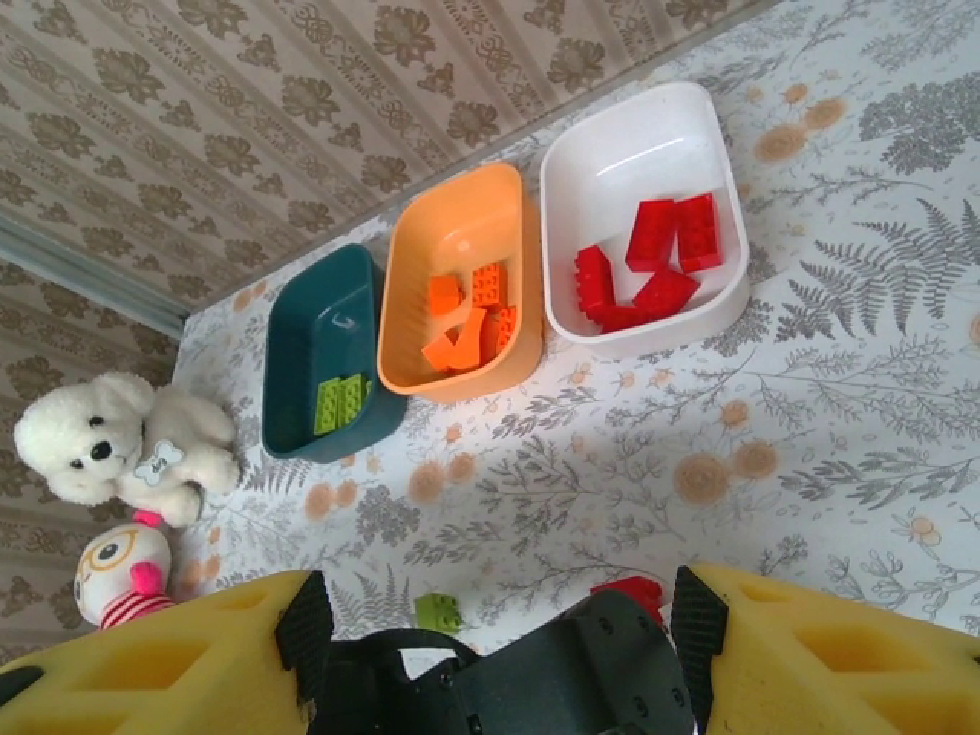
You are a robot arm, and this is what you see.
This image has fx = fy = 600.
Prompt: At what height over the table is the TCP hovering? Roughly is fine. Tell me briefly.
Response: The tool tip's height over the table is 36 centimeters.

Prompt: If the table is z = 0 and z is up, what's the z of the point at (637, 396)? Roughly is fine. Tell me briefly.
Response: Measured up from the table, the point at (637, 396) is at 0 centimeters.

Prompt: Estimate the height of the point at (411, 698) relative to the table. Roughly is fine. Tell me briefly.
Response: Relative to the table, the height of the point at (411, 698) is 25 centimeters.

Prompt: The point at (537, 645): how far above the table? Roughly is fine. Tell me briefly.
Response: Measured up from the table, the point at (537, 645) is at 26 centimeters.

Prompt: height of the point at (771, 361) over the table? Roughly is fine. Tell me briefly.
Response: Measured up from the table, the point at (771, 361) is at 0 centimeters.

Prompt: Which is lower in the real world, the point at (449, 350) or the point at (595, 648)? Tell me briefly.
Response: Of the point at (449, 350) and the point at (595, 648), the point at (449, 350) is lower.

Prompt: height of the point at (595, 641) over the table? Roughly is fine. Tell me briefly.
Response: Measured up from the table, the point at (595, 641) is at 24 centimeters.

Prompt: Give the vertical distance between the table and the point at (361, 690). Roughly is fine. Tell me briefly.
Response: The point at (361, 690) is 27 centimeters above the table.

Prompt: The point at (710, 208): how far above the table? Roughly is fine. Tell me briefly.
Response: Relative to the table, the height of the point at (710, 208) is 3 centimeters.

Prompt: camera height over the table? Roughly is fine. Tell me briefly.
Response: The camera is 45 centimeters above the table.

